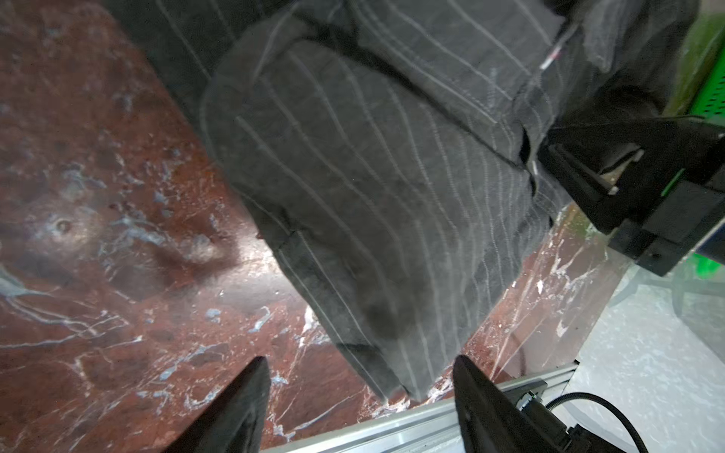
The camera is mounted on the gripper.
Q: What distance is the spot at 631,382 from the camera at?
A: Around 21.6 in.
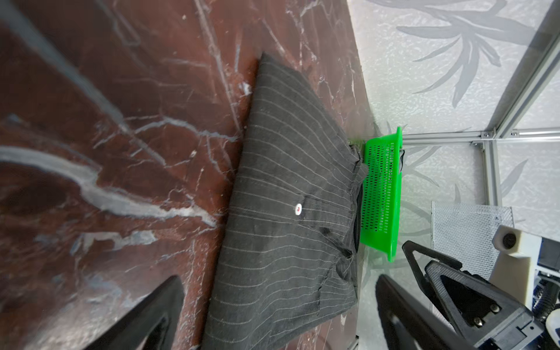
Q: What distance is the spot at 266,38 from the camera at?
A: Around 8.0 in.
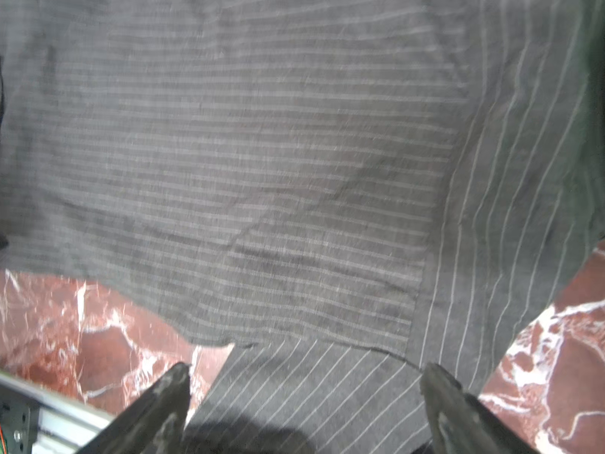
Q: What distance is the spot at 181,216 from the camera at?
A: Around 10.3 in.
